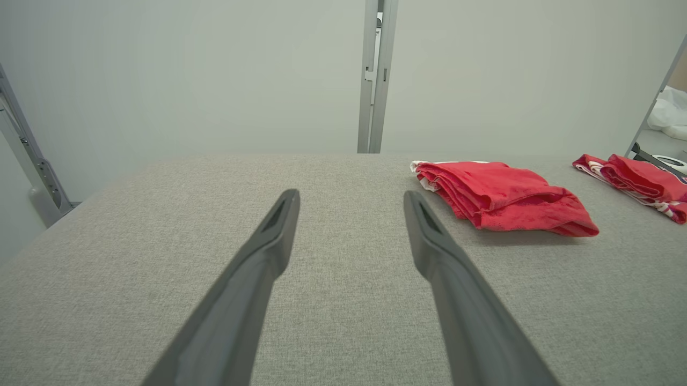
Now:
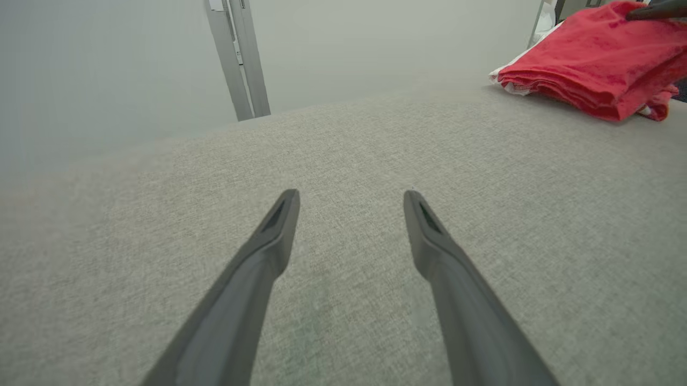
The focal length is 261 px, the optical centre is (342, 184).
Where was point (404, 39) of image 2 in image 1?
[503, 116]
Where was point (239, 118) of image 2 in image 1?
[358, 149]
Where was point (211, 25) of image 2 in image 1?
[361, 88]
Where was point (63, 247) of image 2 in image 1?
[298, 189]
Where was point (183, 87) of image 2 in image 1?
[331, 122]
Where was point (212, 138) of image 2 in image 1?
[356, 160]
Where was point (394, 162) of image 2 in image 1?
hidden
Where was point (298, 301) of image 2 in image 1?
[394, 231]
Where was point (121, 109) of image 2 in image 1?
[292, 127]
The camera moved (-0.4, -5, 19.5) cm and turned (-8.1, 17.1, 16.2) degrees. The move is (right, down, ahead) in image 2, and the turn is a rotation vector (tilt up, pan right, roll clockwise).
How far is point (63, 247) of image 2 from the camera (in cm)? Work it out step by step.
Same point in image 1: (298, 189)
Lens distortion: too large to triangulate
Depth ≈ 15.2 cm
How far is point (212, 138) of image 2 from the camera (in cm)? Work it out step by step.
Same point in image 1: (356, 160)
Lens distortion: small
With the camera's turn undone = (356, 160) rotated by (8.1, -17.1, -16.2) degrees = (264, 129)
Shift in x = 264 − 212 = 52 px
Pixels from centre = 264 − 342 = -78 px
Depth = (focal length × move right − pixels from centre × move ahead) ÷ shift = (261 × (-0.4) − (-78) × 19.5) ÷ 52 = (-104.4 − (-1521)) ÷ 52 = 1416.6 ÷ 52 = 27.2 cm
